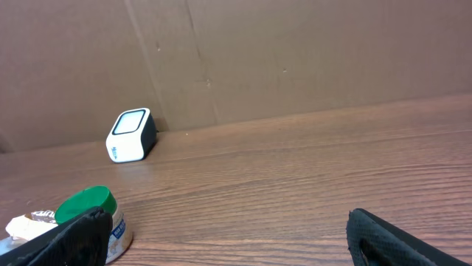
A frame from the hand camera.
**Question:** To move the white barcode scanner toward the middle of the image, do I slide it right or left?
**Answer:** right

**Question:** If the camera fired its flash, would the white barcode scanner catch less of that light than the jar?
**Answer:** yes

**Question:** Which half of the photo could you skip when looking for the jar, left or right?
**Answer:** right

**Question:** Scrolling through this picture from its lower end, which of the white barcode scanner or the jar do you come across first?
**Answer:** the jar

**Question:** Suppose the photo fades out column by column, beginning on the right. Is the white barcode scanner gone before the middle of the picture?
**Answer:** no

**Question:** Of left or right, which half of the picture lacks the jar?
**Answer:** right

